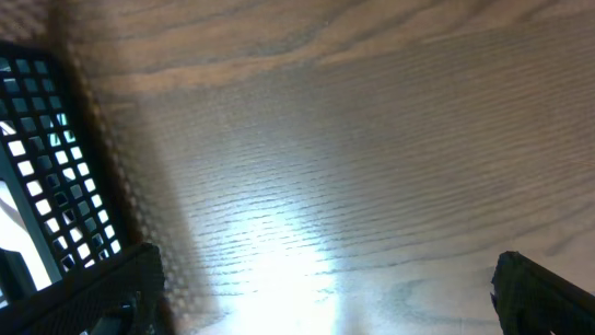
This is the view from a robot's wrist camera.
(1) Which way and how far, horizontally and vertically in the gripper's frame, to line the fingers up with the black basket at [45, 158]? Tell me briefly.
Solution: Move 0.173 meters to the left and 0.026 meters down.
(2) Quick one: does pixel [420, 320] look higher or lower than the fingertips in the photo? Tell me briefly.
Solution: In the photo, pixel [420, 320] appears lower than the fingertips.
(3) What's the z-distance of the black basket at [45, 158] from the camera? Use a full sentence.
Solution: Judging by eye, the black basket at [45, 158] is 0.216 meters from the camera.
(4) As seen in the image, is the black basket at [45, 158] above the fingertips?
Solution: Yes.
